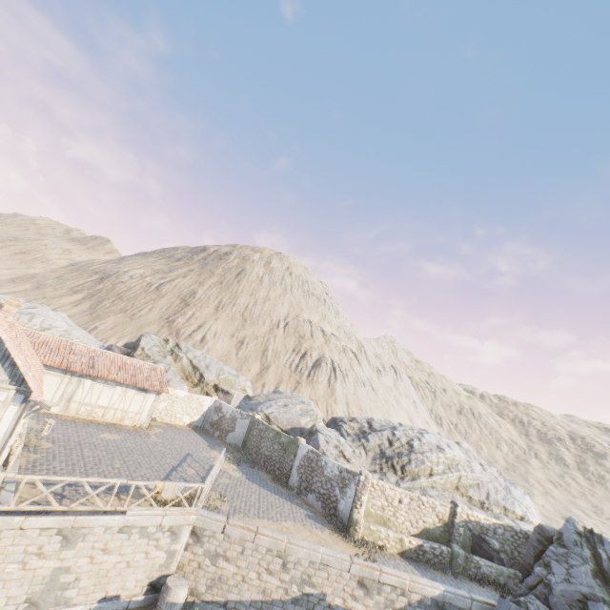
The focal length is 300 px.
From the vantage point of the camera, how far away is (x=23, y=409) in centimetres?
1260

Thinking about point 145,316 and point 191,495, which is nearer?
point 191,495

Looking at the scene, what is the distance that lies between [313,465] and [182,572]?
9562 millimetres

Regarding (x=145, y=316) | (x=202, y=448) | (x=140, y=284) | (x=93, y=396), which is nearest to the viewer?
(x=93, y=396)

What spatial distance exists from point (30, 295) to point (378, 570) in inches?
2930

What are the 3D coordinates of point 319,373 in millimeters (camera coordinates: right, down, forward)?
(2812, 12973, 58062)

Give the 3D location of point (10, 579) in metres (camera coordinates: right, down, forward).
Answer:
(-9.45, 8.81, 9.80)

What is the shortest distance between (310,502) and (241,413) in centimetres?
1111

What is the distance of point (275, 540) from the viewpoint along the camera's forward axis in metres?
13.8

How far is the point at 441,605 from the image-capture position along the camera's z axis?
46.1 ft

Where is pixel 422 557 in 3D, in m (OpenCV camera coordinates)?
(6.43, 13.78, 16.67)

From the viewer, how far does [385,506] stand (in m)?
17.8

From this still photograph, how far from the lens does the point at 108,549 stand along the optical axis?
11.5 metres

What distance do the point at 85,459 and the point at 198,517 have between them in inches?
265

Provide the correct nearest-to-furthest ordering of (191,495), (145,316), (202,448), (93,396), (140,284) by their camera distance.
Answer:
(191,495)
(93,396)
(202,448)
(145,316)
(140,284)

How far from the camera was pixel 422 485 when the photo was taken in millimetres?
22641

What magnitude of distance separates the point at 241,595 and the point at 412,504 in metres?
10.3

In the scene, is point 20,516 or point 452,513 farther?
point 452,513

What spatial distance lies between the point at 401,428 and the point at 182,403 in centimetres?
2164

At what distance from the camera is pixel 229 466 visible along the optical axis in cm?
2153

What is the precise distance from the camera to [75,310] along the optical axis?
189ft

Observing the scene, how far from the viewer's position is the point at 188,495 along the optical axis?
50.0 feet

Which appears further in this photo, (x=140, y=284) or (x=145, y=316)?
(x=140, y=284)
